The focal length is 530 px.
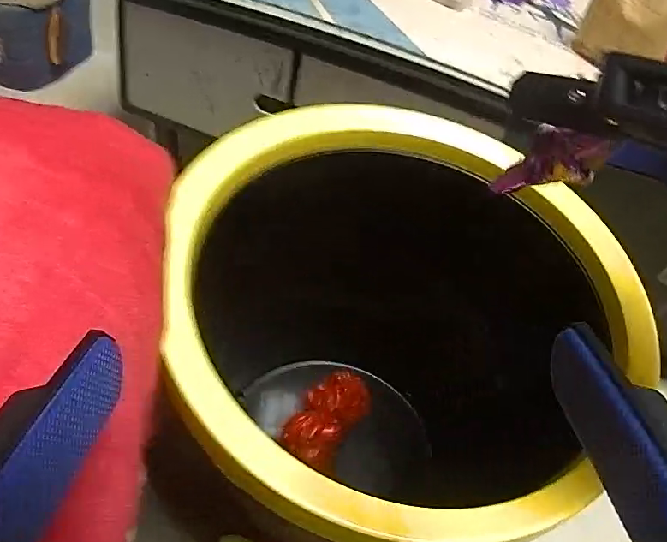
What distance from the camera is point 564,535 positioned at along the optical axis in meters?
0.643

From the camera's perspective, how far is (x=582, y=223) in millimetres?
309

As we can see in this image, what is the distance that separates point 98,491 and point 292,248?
26.1cm

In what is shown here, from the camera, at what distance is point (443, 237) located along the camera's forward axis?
0.377m

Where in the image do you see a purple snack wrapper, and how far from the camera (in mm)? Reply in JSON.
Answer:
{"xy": [551, 163], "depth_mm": 184}

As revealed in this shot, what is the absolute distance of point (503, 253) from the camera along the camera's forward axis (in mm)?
356

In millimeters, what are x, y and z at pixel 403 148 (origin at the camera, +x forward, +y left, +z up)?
(340, -47, 80)

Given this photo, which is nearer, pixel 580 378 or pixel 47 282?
pixel 580 378

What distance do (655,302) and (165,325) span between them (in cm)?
76.5

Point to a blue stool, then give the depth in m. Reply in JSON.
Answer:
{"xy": [26, 25], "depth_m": 0.915}

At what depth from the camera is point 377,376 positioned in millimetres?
468

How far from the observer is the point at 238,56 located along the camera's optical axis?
0.674 metres

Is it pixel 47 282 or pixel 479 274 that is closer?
pixel 47 282

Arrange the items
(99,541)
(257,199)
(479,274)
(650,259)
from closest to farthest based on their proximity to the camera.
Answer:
(99,541) < (257,199) < (479,274) < (650,259)

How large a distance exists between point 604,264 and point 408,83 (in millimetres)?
406

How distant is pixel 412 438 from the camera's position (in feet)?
1.438

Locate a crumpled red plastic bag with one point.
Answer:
(326, 414)

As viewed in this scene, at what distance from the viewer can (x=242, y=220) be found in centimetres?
31.2

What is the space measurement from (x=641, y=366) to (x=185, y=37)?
69.0cm

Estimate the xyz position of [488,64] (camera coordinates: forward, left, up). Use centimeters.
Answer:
(60.7, -19.7, 25.5)
